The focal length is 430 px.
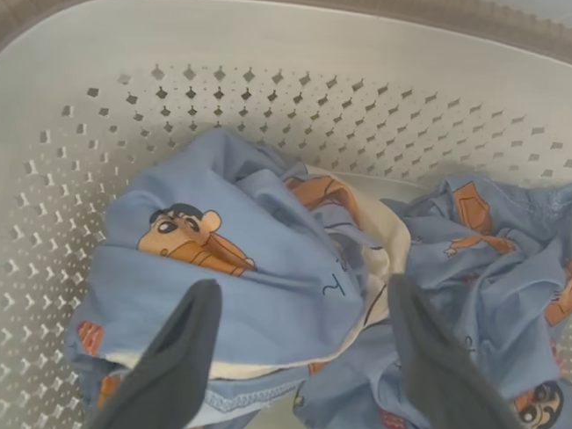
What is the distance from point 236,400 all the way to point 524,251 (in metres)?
0.152

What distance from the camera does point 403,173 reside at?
0.875 ft

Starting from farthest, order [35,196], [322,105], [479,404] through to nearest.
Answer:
[322,105] → [35,196] → [479,404]

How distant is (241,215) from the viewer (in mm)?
181

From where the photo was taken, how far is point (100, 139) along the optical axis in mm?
188

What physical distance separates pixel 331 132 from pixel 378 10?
8.3cm

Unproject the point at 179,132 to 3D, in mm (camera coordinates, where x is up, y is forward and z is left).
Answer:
(40, 217, 52)

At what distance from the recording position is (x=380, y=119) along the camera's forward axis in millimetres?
223

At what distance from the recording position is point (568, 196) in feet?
0.713

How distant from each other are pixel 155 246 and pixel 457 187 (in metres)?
0.167

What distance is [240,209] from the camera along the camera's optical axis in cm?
18.2

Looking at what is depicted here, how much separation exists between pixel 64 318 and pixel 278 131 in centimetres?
13.1

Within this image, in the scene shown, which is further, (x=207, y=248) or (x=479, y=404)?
(x=207, y=248)

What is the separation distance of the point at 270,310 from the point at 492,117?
145 mm

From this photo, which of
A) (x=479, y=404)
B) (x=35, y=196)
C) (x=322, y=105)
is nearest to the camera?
(x=479, y=404)

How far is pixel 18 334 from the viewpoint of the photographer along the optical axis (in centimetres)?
15.8

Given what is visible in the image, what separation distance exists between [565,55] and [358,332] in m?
0.152

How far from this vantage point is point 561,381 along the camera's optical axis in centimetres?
19.9

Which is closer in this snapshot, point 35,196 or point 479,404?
point 479,404

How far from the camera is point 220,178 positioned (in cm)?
18.7

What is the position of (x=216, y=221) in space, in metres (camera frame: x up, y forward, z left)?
(-0.003, 0.181, 0.028)

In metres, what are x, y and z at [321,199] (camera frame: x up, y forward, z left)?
(0.007, 0.216, -0.017)
